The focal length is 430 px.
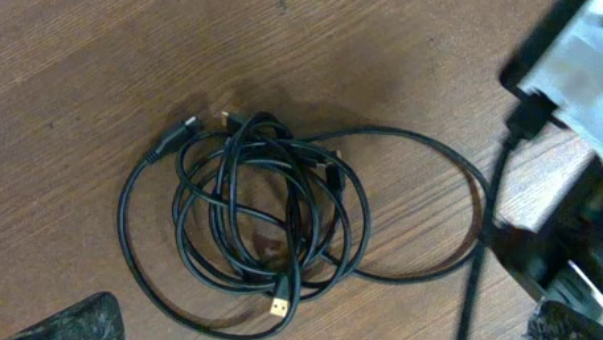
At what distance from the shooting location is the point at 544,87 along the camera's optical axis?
0.488 feet

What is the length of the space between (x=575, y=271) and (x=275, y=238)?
22.3 cm

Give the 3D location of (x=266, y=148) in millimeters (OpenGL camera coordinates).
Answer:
(-26, 16, -335)

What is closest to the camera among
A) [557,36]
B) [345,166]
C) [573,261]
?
[557,36]

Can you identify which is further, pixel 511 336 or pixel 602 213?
pixel 511 336

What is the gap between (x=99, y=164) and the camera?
35.4 centimetres

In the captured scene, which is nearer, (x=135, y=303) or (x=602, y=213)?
(x=602, y=213)

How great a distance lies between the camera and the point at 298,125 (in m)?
0.349

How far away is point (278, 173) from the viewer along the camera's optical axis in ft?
1.148

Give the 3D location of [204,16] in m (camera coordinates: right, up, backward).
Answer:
(-0.077, 0.122, -0.348)

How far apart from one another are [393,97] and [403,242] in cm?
12.0

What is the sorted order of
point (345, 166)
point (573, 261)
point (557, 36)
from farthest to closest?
point (345, 166)
point (573, 261)
point (557, 36)

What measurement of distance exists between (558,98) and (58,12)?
0.362 meters

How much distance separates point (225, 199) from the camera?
1.141 feet

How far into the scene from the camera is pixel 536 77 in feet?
0.490

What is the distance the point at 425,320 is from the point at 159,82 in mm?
292

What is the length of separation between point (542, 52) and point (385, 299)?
9.95 inches

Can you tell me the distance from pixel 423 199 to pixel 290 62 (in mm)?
156

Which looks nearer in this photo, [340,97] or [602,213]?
[602,213]

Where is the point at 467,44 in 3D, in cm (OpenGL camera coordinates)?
(13.8, 10.4, -34.4)

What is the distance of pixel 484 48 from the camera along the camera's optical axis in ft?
1.127

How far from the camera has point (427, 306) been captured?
1.154 ft

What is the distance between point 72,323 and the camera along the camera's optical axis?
0.080m
